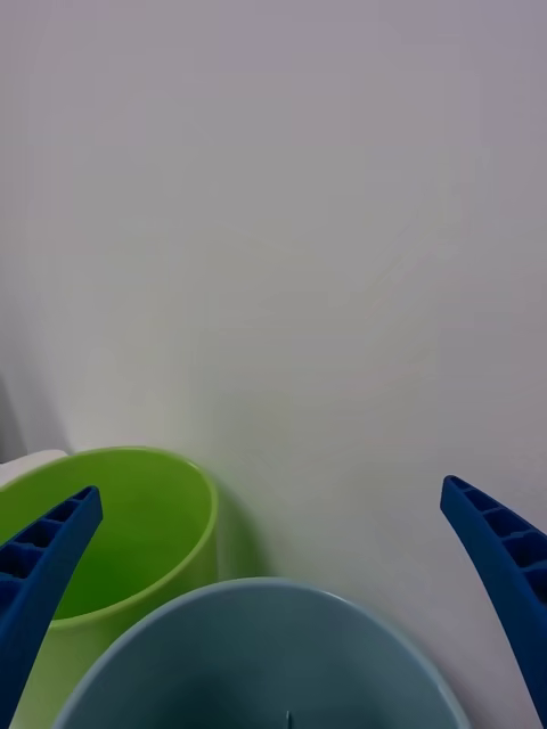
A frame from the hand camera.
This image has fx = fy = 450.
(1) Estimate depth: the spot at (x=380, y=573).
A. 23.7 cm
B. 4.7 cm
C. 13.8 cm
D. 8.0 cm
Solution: A
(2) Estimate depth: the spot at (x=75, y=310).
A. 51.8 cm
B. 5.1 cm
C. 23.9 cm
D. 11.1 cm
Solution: A
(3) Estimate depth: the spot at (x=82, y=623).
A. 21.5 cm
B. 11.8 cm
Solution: A
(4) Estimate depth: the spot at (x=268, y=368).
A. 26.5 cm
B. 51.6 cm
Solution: A
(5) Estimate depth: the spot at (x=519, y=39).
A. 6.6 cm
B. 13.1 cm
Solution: B
